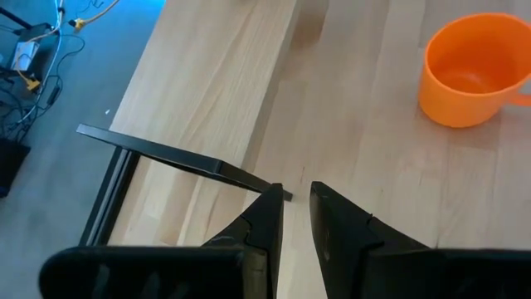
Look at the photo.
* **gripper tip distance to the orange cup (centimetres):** 31.6
